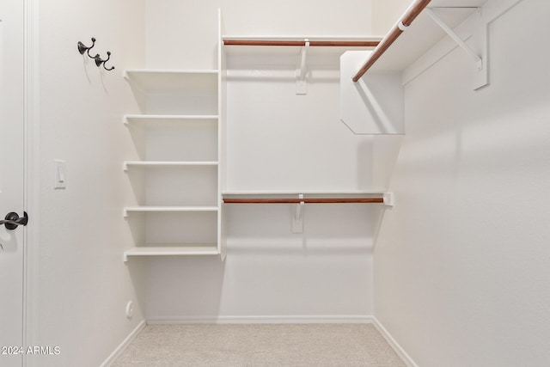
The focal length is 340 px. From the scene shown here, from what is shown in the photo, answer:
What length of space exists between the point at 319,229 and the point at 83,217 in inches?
60.2

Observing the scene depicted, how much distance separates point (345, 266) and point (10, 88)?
2.16 m

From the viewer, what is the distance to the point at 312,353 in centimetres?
202

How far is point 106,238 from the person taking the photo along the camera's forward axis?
188cm

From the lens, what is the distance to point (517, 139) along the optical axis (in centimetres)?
107

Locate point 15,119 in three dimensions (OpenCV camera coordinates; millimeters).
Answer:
(-925, -226, 1212)

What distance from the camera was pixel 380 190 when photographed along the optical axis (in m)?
2.31

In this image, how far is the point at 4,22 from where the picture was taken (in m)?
1.16

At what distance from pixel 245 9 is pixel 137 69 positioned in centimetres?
91

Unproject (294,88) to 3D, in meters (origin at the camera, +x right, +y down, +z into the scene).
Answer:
(0.14, -0.70, 2.49)

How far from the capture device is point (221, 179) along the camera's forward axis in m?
2.18

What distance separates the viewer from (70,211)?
1514mm

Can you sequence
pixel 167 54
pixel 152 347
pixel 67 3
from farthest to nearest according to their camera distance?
1. pixel 167 54
2. pixel 152 347
3. pixel 67 3

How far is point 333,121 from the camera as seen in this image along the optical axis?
250 cm

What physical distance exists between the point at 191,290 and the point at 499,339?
1913 mm

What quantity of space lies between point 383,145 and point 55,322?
2.03 meters

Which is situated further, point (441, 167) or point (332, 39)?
point (332, 39)

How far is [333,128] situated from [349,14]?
33.9 inches

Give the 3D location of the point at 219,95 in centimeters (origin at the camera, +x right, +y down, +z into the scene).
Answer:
(-35, -55, 215)

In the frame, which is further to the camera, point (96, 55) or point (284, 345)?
point (284, 345)

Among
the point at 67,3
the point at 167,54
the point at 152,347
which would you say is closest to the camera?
the point at 67,3

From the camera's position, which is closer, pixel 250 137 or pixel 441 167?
pixel 441 167

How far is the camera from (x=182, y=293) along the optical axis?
8.08ft
